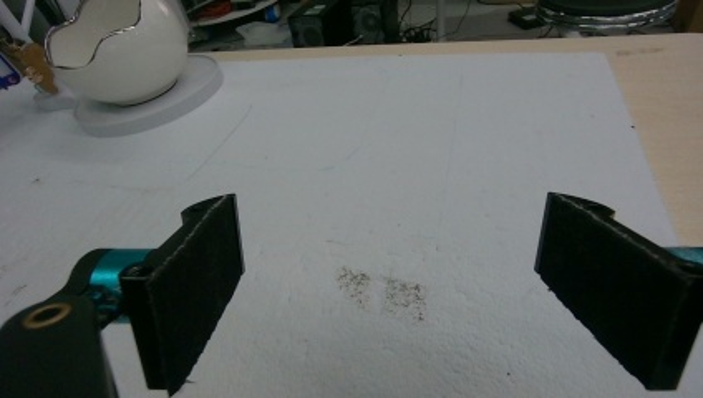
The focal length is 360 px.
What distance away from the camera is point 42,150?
0.379 meters

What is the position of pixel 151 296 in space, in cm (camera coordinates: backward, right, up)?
(-6.2, -3.4, -1.7)

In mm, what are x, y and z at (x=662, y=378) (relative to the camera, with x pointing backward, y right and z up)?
(-67, 58, -34)

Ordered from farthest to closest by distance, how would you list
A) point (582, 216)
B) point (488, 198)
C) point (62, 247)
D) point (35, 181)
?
point (35, 181)
point (62, 247)
point (488, 198)
point (582, 216)

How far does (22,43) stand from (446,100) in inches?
19.05

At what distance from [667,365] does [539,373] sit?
101 mm

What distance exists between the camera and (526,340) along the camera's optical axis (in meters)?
0.164

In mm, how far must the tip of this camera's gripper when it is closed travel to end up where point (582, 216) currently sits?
54

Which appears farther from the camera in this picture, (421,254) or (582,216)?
(421,254)

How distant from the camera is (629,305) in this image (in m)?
0.071

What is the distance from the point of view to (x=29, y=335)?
0.172ft

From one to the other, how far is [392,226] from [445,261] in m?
0.040

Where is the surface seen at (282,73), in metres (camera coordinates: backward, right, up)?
(-0.415, -0.079, 0.144)

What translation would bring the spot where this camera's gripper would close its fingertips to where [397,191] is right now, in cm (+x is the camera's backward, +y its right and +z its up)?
(-13.4, 2.2, 1.1)

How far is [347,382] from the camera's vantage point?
16.3 centimetres

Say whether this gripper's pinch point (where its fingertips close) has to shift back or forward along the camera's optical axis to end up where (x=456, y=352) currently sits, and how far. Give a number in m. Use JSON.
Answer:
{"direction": "forward", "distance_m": 0.053}

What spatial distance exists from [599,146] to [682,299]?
225mm

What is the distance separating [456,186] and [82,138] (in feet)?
1.277

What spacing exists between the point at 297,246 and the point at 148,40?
0.271m

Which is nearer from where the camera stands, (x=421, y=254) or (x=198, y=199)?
(x=421, y=254)

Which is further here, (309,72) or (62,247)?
(309,72)

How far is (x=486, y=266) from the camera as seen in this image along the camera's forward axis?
0.194 m

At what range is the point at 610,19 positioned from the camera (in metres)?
0.880

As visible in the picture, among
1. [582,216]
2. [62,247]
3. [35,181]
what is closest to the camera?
[582,216]

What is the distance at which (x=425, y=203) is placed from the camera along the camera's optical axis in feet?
0.771

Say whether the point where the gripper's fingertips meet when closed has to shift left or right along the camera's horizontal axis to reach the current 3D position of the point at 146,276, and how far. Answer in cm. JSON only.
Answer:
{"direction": "left", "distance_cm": 4.5}

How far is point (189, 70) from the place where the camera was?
434 mm
